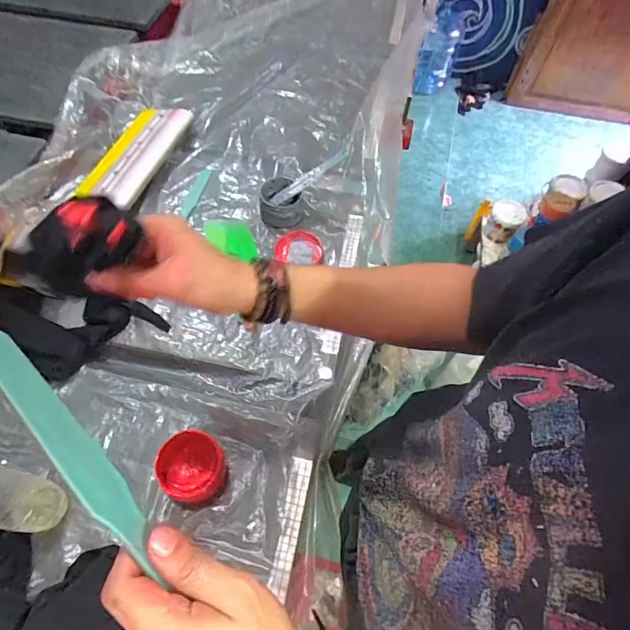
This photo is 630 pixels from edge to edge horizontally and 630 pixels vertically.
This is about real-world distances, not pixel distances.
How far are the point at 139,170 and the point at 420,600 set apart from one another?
36.70 inches

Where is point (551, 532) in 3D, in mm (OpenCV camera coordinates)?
(113, 104, 206)

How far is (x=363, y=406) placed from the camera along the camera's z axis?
106.9 cm

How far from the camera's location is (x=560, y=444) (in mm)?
211

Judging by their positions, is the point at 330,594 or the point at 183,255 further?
the point at 330,594

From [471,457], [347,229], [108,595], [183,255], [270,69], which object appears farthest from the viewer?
[270,69]

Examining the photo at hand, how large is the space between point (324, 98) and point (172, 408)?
2.875 feet

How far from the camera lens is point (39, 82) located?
1.159 metres

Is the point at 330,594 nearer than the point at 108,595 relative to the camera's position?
No

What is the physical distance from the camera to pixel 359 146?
3.099 feet

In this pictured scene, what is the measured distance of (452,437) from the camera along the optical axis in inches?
11.79

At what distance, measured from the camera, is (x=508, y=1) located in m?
2.219

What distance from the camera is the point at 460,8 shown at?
89.36 inches

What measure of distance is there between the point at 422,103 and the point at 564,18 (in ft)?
2.492

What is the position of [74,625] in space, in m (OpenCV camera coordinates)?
(-0.289, 0.372, 0.499)

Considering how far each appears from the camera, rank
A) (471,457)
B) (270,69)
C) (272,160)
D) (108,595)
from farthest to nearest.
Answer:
(270,69) > (272,160) > (471,457) > (108,595)

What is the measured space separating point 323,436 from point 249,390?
14.1 cm

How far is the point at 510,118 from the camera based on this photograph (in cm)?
250.8

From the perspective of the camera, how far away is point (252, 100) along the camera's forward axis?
1.106 metres

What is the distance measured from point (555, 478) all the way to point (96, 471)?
241 millimetres

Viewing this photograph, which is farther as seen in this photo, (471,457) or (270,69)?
(270,69)

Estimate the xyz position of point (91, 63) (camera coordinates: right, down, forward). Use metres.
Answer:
(-0.565, -0.636, 1.032)

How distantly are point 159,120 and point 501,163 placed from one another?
198.8cm
